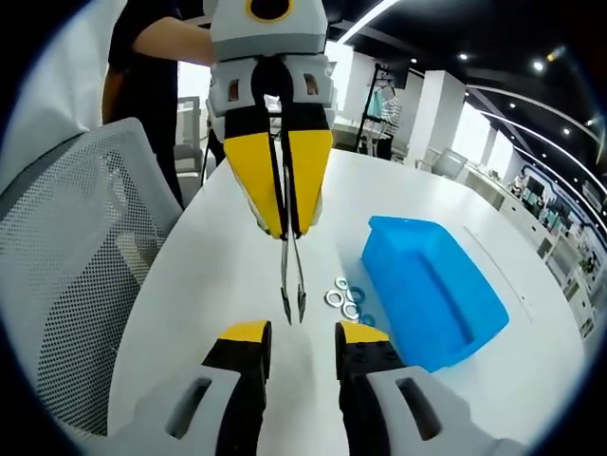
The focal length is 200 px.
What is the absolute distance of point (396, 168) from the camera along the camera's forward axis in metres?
0.650

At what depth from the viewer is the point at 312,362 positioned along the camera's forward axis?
12.7 cm

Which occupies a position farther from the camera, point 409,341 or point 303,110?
point 409,341

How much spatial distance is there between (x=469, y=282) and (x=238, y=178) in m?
0.252

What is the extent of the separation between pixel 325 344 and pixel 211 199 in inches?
10.21

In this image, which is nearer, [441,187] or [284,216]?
[284,216]

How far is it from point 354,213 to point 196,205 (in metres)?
0.247

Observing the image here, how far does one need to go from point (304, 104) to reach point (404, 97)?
4.912 meters

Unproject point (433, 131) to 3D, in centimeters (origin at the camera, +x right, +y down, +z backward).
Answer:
(252.8, -196.7, -296.3)

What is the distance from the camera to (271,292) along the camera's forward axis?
0.573 ft

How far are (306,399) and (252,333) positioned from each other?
0.233 ft

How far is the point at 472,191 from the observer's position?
77.7 cm

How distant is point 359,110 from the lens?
3648 mm

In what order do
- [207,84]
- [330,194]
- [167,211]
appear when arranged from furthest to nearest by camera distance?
[207,84], [330,194], [167,211]

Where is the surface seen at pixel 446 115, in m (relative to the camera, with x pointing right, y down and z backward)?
(2.826, -2.329, -2.743)

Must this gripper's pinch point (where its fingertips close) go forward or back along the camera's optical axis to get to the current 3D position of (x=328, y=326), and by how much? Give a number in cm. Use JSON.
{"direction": "forward", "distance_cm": 2.9}

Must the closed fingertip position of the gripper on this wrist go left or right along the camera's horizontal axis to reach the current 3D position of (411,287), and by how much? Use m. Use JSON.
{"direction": "right", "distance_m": 0.081}

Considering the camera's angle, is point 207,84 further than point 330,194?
Yes

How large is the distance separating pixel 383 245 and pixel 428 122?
4273 mm

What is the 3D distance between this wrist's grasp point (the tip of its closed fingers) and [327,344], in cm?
3.5

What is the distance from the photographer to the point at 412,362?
121 millimetres

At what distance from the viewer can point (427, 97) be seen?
9.407ft

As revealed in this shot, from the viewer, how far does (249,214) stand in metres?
0.269

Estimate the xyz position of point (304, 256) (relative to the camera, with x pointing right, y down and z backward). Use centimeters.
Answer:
(0.0, 2.7, -21.9)

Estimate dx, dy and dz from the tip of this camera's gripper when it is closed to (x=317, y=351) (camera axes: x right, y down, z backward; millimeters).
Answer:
(5, 31, -9)

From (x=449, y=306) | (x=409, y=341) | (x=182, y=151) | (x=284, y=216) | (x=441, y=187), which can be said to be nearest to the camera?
(x=284, y=216)

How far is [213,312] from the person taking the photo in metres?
0.146
